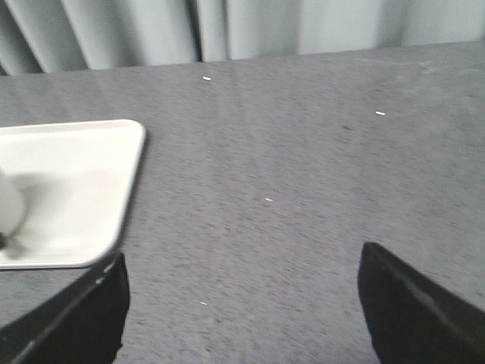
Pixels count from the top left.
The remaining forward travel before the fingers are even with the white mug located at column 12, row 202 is 27 cm.
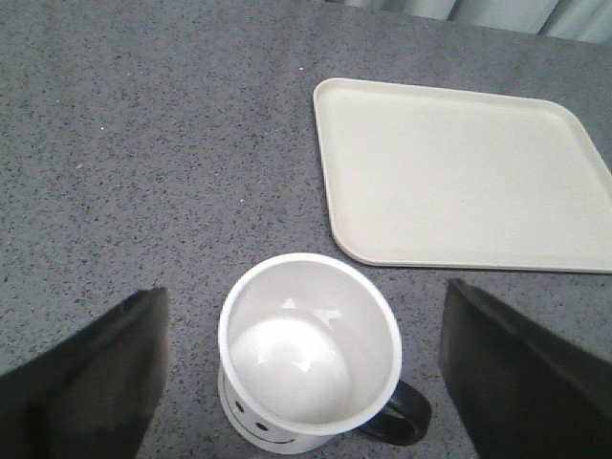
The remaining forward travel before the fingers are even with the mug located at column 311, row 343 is 17 cm.
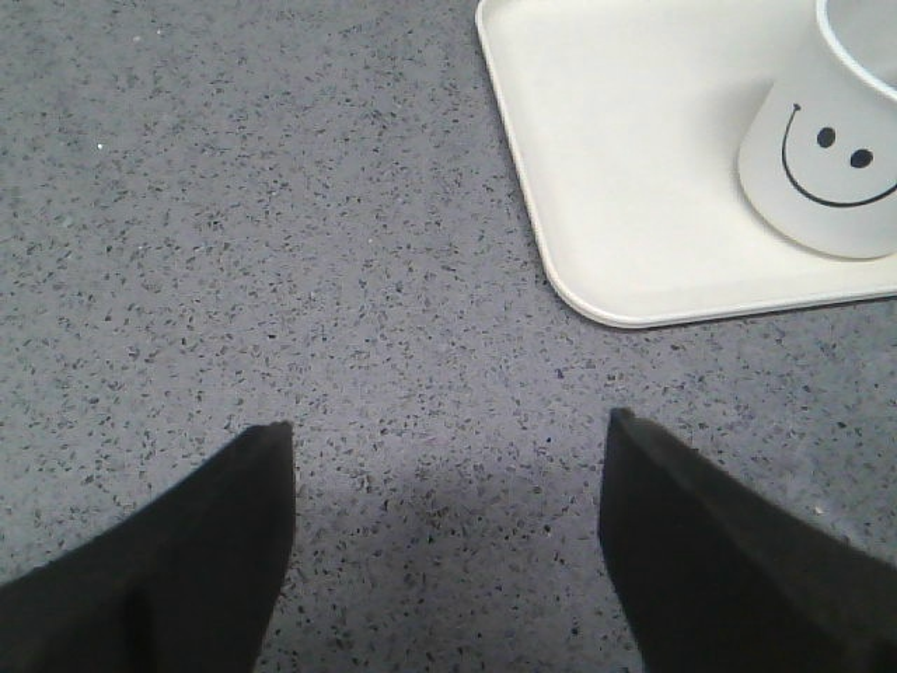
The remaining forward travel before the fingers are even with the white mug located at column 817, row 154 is 18 cm.
